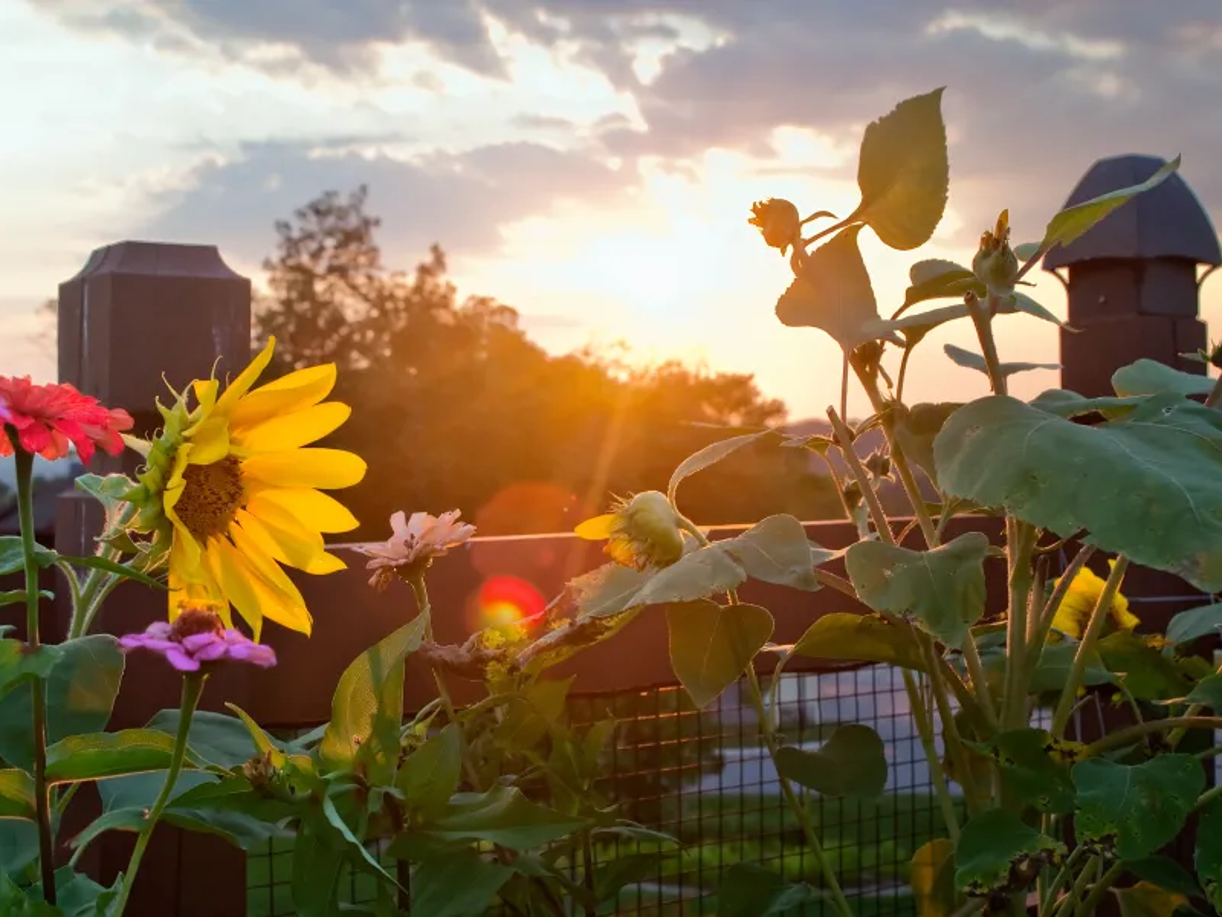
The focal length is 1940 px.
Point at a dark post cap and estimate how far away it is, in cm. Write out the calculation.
Position in the image: (1140, 219)
Edge pixels: (1065, 205), (1213, 226)
Apparent size = sqrt((1213 - 1065)^2 + (226 - 205)^2) = 149 px
Real size: about 11.5 cm
Depth = focal length * real size / apparent size = 1940 * 11.5 / 149 = 149.7 cm
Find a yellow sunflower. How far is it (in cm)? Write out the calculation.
Position in the image: (249, 491)
Edge pixels: (225, 613), (274, 338)
Apparent size = sqrt((274 - 225)^2 + (613 - 338)^2) = 279 px
Real size: about 11.6 cm
Depth = focal length * real size / apparent size = 1940 * 11.6 / 279 = 80.7 cm
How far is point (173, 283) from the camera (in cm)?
105.1
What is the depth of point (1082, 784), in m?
0.807
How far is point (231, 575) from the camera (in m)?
0.809
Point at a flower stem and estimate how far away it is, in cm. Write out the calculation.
Position in the image: (37, 683)
Edge pixels: (22, 448), (49, 904)
Apparent size = sqrt((49 - 22)^2 + (904 - 448)^2) = 457 px
Real size: about 16.3 cm
Depth = focal length * real size / apparent size = 1940 * 16.3 / 457 = 69.2 cm
